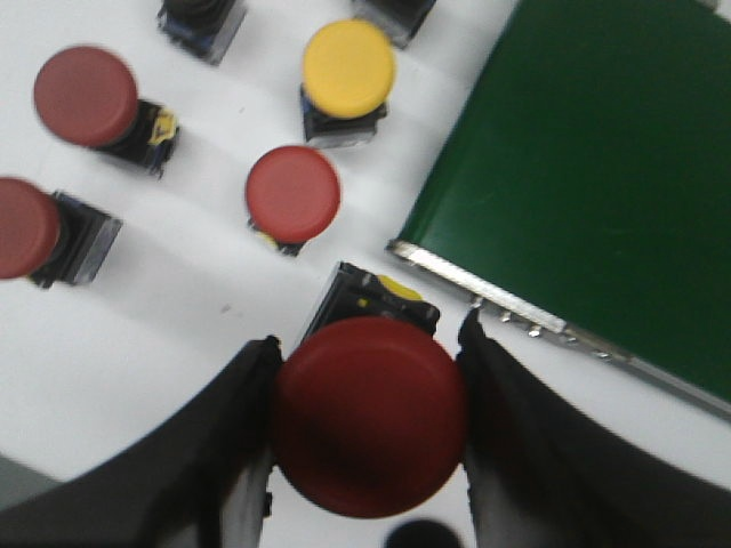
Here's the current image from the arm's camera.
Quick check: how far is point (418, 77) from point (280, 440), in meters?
0.238 m
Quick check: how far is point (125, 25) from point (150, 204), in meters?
0.094 m
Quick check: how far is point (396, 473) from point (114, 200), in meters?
0.235 m
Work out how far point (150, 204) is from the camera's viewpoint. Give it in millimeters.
288 mm
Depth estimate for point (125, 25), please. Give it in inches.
11.5 in
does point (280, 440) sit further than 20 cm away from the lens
nope
